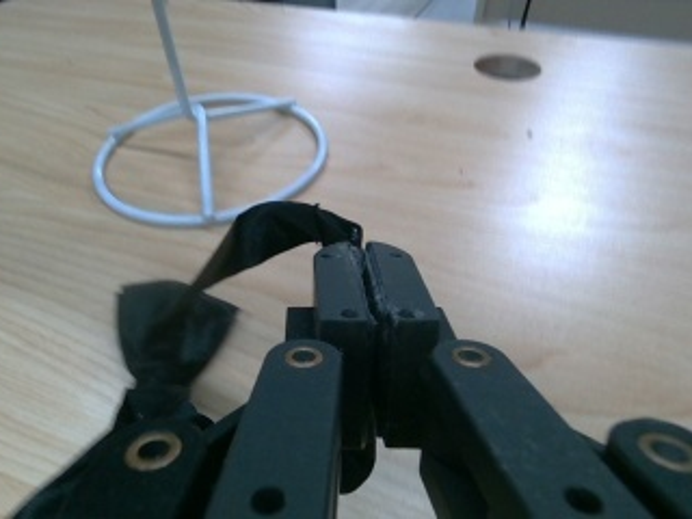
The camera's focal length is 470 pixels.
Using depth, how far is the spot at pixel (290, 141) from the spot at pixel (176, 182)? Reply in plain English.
~74 millimeters

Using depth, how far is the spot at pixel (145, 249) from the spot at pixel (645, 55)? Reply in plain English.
~392 millimeters

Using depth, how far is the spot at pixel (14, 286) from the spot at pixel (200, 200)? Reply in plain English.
~95 millimeters

